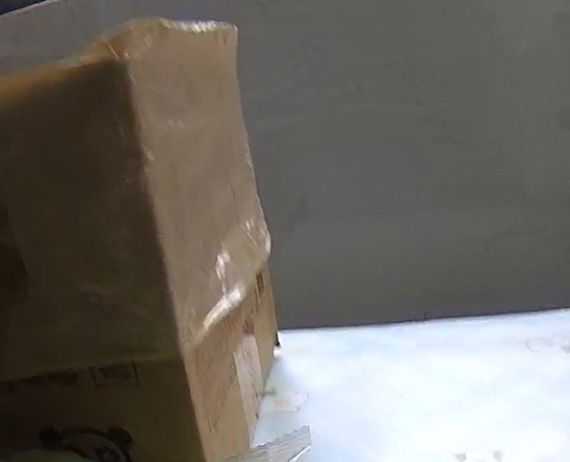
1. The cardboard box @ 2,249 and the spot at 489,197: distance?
Close to 56.5 inches.
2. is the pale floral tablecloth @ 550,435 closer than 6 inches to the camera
No.
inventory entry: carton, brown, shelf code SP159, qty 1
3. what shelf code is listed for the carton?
it's SP159
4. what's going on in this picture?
a brown cardboard box with shiny clear tape or plastic on it stands on a pale surface in front of a plain gray wall.
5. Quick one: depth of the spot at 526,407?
Somewhere near 13.1 inches.
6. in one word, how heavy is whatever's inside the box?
unknown
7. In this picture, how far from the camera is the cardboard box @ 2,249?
Approximately 9.0 inches.
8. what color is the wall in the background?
the wall is gray.
